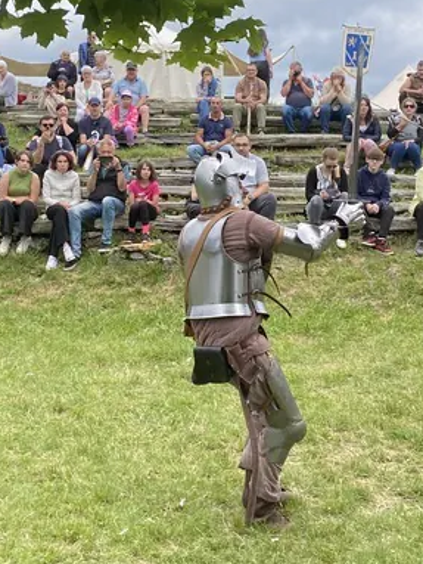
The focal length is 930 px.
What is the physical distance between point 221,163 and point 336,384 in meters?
3.36

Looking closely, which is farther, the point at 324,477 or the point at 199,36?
the point at 324,477

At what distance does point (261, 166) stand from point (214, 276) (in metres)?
5.09

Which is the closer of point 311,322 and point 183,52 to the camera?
point 183,52

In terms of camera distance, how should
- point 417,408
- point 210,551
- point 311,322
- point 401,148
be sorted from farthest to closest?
1. point 401,148
2. point 311,322
3. point 417,408
4. point 210,551

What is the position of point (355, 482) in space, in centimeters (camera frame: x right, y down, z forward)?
(95, 131, 639)

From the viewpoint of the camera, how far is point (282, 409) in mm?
5542

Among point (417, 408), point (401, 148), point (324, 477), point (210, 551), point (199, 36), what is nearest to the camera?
point (199, 36)

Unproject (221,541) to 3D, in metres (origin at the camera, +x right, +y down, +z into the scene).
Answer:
(0.05, 1.43, 5.32)

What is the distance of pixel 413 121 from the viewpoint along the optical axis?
15153mm

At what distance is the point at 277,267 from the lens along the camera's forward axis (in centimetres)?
1186

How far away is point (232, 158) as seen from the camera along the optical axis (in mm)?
5727

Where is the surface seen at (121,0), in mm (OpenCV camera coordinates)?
(-256, -802, 2596)

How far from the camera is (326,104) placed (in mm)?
16011

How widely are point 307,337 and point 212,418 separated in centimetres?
262

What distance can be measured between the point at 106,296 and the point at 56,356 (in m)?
1.91

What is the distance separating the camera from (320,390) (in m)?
8.26

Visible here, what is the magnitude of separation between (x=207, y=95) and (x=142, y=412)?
986 cm

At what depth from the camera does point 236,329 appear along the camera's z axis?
18.2 ft

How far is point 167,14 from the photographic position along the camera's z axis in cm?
280

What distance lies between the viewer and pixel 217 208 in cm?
568

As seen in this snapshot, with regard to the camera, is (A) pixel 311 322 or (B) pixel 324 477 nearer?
(B) pixel 324 477

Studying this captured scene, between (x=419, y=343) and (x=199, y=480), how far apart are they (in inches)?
159
